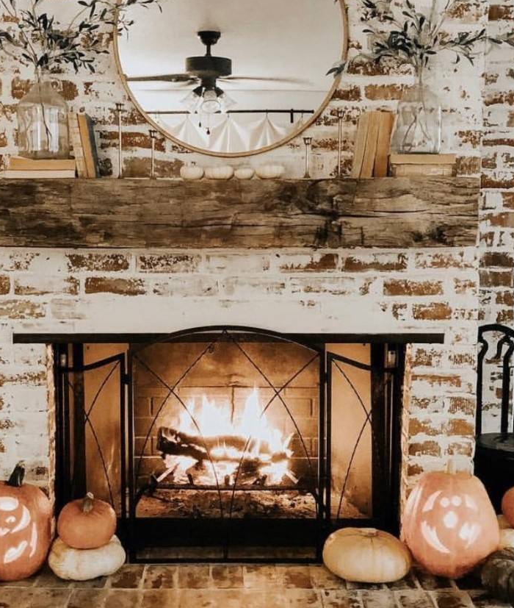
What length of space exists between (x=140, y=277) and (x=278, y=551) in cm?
99

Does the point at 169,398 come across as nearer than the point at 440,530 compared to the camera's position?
No

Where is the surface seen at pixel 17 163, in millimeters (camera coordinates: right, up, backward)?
(-694, 407, -2333)

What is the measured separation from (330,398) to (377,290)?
0.37 m

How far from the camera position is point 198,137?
2.46 metres

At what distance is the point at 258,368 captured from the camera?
9.00 feet

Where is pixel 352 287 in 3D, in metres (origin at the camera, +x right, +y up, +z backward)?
(0.29, 0.05, -2.49)

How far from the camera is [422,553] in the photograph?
2348 millimetres

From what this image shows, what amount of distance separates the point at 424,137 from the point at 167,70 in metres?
0.79

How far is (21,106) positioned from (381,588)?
1.72 m

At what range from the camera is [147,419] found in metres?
2.80

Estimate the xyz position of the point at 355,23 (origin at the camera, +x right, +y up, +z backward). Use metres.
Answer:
(0.30, 0.84, -2.46)

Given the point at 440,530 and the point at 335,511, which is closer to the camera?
the point at 440,530

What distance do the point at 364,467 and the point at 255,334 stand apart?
2.15ft

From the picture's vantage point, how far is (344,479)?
111 inches

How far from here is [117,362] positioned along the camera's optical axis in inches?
103

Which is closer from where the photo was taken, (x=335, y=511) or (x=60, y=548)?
(x=60, y=548)

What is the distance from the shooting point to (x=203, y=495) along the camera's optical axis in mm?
2801

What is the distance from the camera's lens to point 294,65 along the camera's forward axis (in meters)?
2.45

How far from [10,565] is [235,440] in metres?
0.86

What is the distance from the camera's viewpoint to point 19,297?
2471 millimetres
